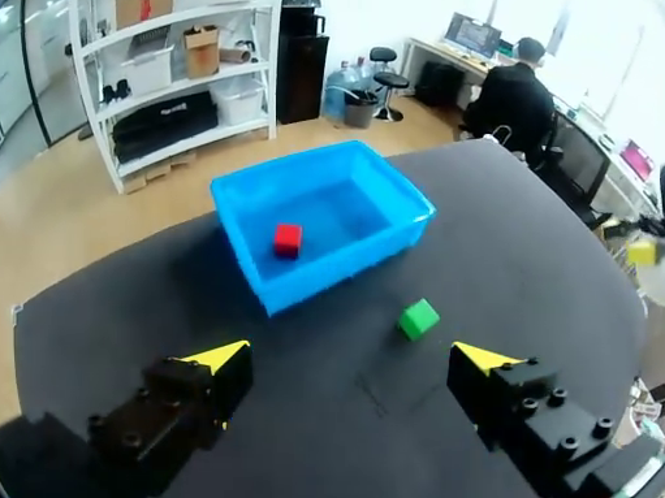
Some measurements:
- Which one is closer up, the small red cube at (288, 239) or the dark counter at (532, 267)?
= small red cube
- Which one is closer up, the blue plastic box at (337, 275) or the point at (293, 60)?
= blue plastic box at (337, 275)
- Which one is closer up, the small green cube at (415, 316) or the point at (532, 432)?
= point at (532, 432)
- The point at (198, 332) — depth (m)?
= 0.265
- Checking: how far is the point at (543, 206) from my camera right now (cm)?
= 48.3
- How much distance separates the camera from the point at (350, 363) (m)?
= 0.264
